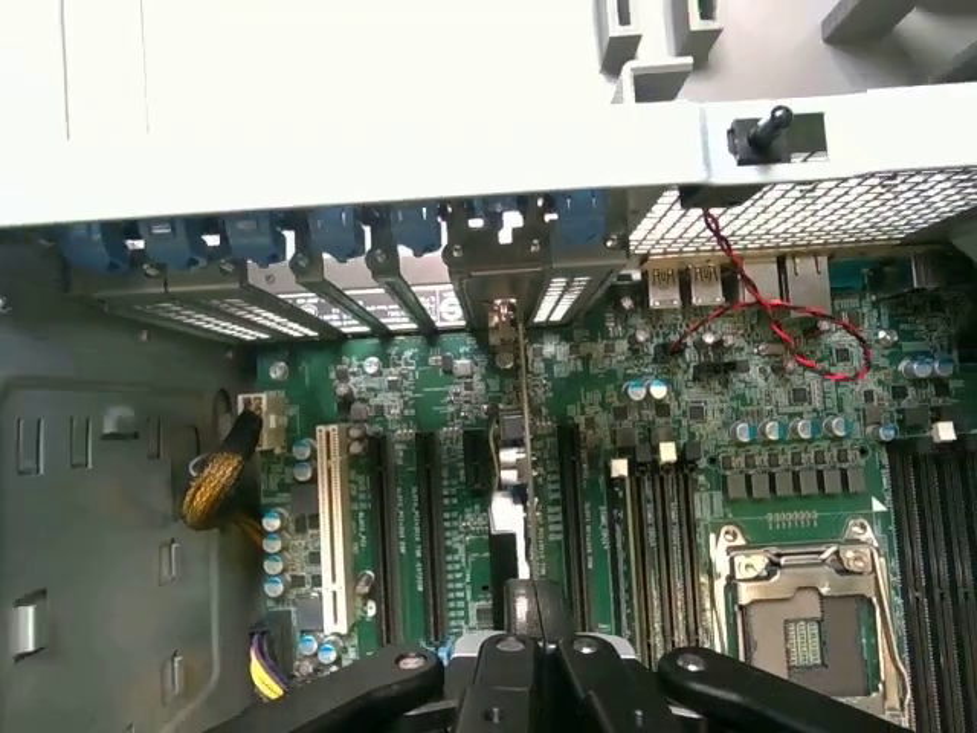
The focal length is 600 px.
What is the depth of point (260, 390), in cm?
26.8
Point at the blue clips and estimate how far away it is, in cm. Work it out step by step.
Location: (321, 229)
Opposite edges: (312, 238), (361, 231)
Apparent span = sqrt((361 - 312)^2 + (238 - 231)^2) = 49 px
Actual span: about 1.2 cm
Distance from the camera = focal length * actual span / apparent span = 600 * 1.2 / 49 = 14.7 cm
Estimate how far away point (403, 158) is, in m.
0.12
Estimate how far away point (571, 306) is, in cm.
22.5
